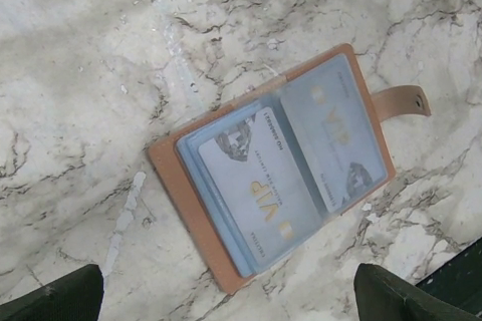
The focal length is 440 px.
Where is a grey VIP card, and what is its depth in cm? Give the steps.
Location: (321, 97)
Opposite edges: (310, 71), (361, 196)
Size in pixels = √((361 - 310)² + (196 - 71)²) = 135 px
True size ≈ 9.3 cm
Depth = focal length × true size / size in pixels = 440 × 9.3 / 135 = 30.3 cm
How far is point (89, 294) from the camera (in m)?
0.14
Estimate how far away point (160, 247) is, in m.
0.26
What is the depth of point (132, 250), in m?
0.25
